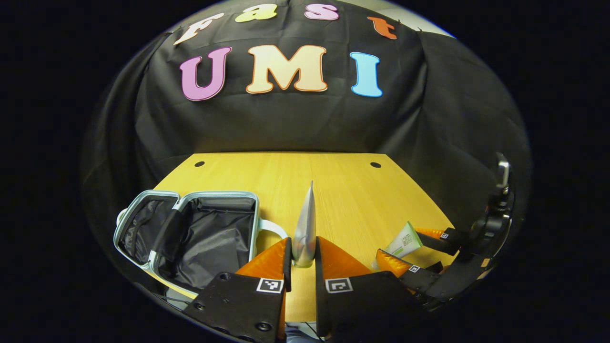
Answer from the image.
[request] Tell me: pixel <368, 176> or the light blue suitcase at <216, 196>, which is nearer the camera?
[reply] The light blue suitcase at <216, 196>
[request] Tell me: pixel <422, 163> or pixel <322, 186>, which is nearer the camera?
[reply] Pixel <322, 186>
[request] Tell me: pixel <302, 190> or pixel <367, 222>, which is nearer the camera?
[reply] Pixel <367, 222>
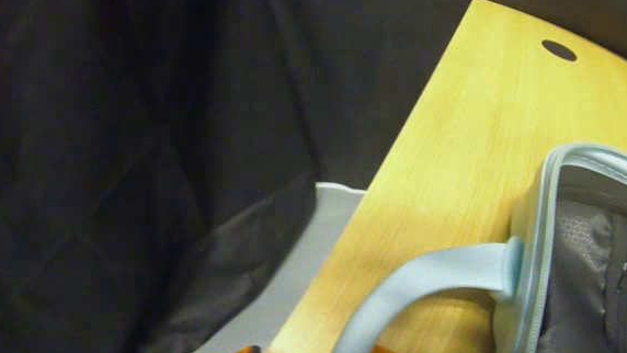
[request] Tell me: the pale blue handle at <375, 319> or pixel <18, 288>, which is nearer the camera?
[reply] The pale blue handle at <375, 319>
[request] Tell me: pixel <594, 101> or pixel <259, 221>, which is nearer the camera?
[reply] Pixel <594, 101>
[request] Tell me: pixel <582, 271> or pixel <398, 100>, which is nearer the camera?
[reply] Pixel <582, 271>
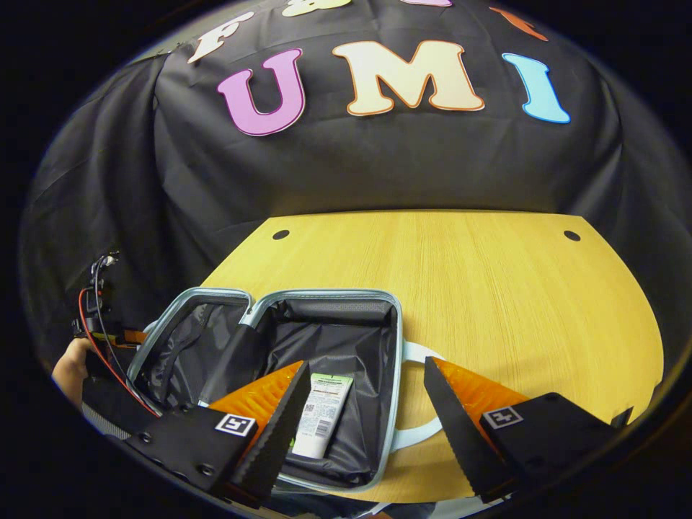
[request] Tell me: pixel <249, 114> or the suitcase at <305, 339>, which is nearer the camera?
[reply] The suitcase at <305, 339>
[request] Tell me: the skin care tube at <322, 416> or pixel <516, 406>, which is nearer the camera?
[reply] Pixel <516, 406>
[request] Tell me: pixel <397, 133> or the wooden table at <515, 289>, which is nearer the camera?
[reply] The wooden table at <515, 289>
